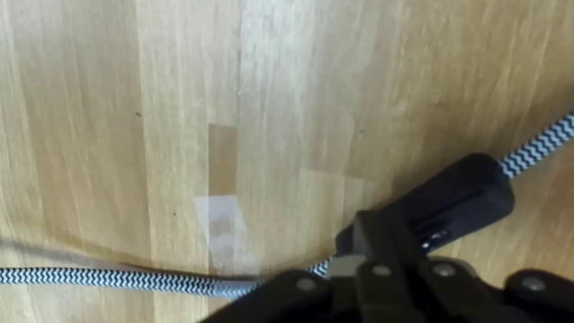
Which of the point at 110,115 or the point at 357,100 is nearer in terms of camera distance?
the point at 357,100

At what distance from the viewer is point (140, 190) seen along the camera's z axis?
209 mm

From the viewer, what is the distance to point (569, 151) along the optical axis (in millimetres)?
158

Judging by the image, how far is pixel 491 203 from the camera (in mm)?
157

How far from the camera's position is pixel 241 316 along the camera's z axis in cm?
10.7

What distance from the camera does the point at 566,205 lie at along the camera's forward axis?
0.541 feet

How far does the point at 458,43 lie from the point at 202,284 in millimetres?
131

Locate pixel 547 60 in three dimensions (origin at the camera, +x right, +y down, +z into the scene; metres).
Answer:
(0.071, -0.028, 0.150)

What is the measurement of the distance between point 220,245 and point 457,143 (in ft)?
0.32

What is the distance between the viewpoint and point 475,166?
6.32 inches

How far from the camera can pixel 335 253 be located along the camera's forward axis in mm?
195

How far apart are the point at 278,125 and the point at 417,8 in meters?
0.06

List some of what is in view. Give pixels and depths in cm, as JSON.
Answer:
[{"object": "black switch", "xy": [470, 191], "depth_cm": 15.8}]

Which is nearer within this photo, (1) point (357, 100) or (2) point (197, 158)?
(1) point (357, 100)

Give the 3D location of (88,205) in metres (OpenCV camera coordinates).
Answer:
(-0.081, 0.018, 0.219)

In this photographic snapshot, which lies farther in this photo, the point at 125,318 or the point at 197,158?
the point at 125,318

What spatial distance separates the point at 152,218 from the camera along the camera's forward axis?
212mm

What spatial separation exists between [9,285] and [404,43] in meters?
0.21
